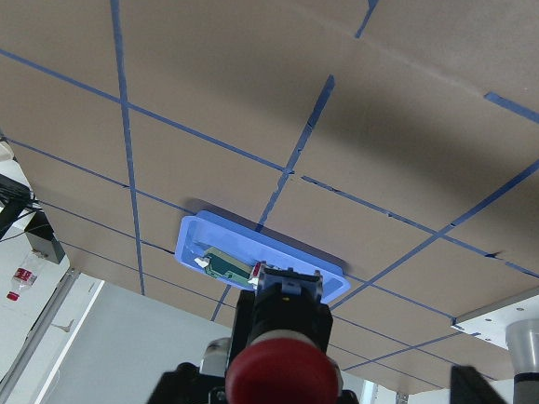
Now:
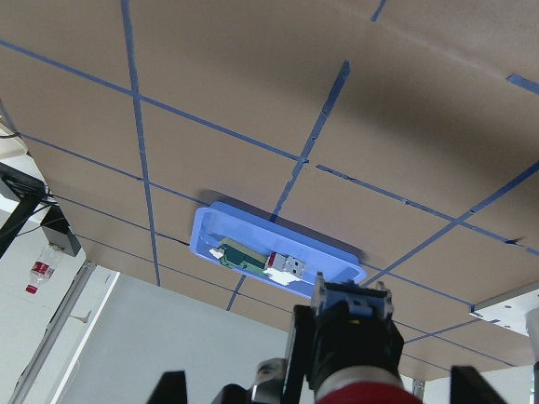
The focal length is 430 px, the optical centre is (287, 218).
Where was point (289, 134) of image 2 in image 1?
[275, 145]
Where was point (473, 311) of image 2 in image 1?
[454, 324]
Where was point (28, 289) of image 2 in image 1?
[9, 295]
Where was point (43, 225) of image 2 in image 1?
[27, 231]
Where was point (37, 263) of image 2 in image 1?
[20, 270]
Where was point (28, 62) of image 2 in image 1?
[17, 68]
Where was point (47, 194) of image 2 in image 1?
[33, 200]
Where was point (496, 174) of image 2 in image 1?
[475, 189]
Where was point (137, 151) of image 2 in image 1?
[124, 158]
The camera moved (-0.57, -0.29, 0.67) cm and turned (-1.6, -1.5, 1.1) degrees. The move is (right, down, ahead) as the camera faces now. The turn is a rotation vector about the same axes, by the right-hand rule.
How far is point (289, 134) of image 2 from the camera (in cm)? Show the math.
Match in image 1: (275, 145)
Lens distortion: small
Corrected for the turn = (275, 145) rotated by (1.6, 1.5, -1.1) degrees = (285, 133)
Disparity in x = 285 - 289 = -4 px, too small to triangulate
Depth by eye ~ 55.5 cm
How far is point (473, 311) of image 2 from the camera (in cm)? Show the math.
Match in image 1: (454, 324)
Lens distortion: small
Corrected for the turn = (454, 324) rotated by (1.6, 1.5, -1.1) degrees = (468, 309)
Disparity in x = 468 - 473 = -5 px, too small to triangulate
Depth by eye ~ 85.3 cm
